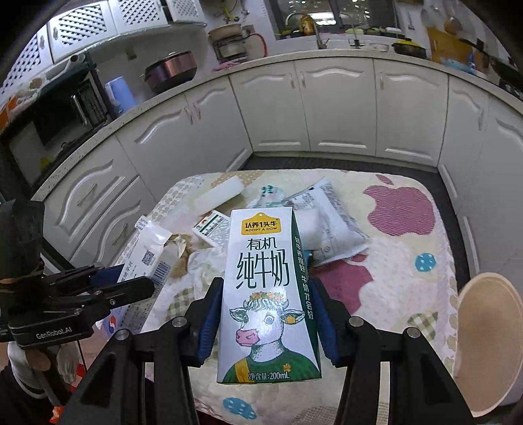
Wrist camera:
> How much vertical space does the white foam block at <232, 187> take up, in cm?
5 cm.
